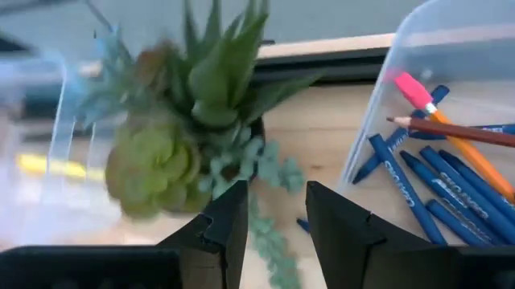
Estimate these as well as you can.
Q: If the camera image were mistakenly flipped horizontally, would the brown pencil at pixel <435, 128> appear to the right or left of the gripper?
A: Left
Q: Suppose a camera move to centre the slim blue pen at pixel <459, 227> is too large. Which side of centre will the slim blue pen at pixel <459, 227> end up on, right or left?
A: Left
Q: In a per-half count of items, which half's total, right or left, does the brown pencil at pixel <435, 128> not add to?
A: Left
